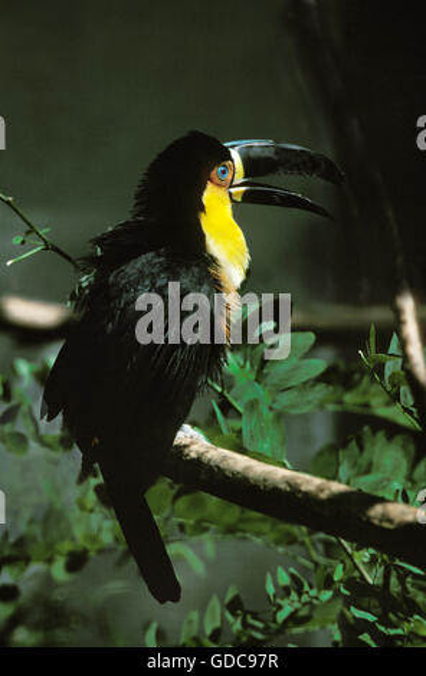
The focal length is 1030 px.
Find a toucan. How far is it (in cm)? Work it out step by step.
Pixel: (164, 373)
Opposite edges: (151, 593), (216, 140)
Apparent span = sqrt((216 - 151)^2 + (593 - 140)^2) = 458 px
Real span ≈ 42.0 cm
Depth = focal length * real span / apparent span = 1030 * 42.0 / 458 = 94.5 cm
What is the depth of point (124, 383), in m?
0.91
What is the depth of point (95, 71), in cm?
126.2
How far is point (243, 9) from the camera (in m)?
1.17
